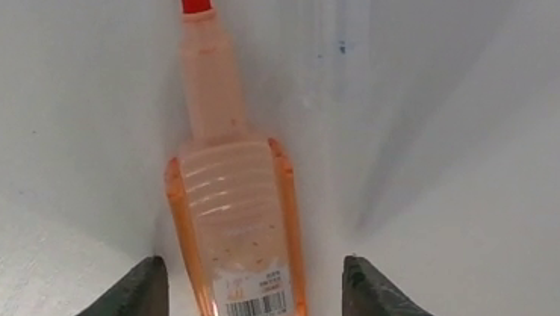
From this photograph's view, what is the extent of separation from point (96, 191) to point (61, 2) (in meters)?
0.040

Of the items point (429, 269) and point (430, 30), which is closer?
point (430, 30)

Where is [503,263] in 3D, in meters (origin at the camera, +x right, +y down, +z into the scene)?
(0.057, 0.027, 0.165)

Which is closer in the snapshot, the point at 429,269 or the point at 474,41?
the point at 474,41

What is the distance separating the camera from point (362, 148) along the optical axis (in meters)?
0.145

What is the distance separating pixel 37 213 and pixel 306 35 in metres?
0.068

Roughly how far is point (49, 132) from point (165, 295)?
0.139 feet

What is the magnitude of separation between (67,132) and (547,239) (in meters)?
0.119

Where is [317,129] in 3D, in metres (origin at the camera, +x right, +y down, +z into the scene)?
(0.008, -0.006, 0.141)

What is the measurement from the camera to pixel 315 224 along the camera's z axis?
0.151 metres

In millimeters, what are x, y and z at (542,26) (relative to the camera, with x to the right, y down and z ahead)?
(56, -28, 141)

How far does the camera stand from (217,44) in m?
0.125

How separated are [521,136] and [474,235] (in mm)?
27

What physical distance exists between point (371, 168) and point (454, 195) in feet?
0.075

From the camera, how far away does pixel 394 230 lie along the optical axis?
15.5 centimetres

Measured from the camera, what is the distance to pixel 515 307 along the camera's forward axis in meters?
0.172

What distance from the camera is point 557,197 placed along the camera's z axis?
160 millimetres

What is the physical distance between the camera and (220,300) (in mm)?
140

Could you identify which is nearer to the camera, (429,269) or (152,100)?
(152,100)

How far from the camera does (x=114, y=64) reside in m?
0.128

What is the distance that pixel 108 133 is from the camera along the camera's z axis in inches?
5.23
